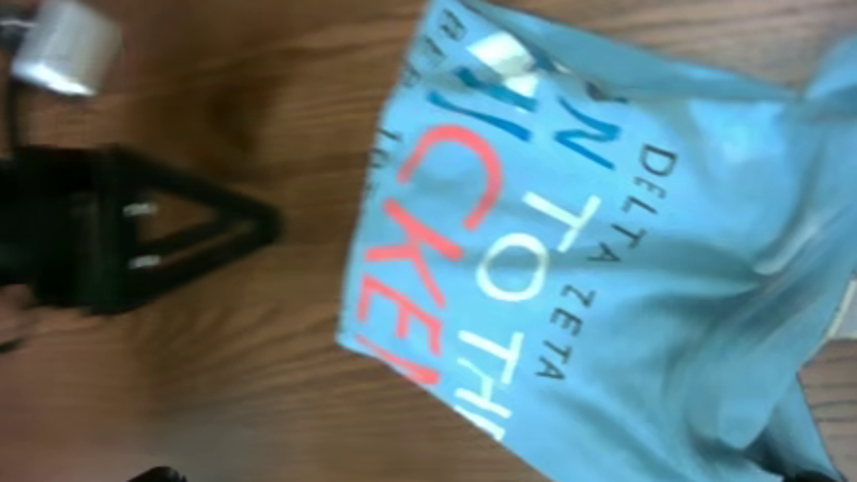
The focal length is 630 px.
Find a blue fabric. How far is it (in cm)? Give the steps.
Pixel: (613, 333)
Endpoints: (363, 203), (829, 321)
Span in the image = √((829 − 363)² + (321 − 203)²) = 481 px
True span ≈ 23.2 cm
Distance from the camera = focal length × true span / span in the image = 630 × 23.2 / 481 = 30.4 cm
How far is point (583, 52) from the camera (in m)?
0.304
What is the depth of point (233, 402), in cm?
45.5
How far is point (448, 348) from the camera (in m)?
0.338
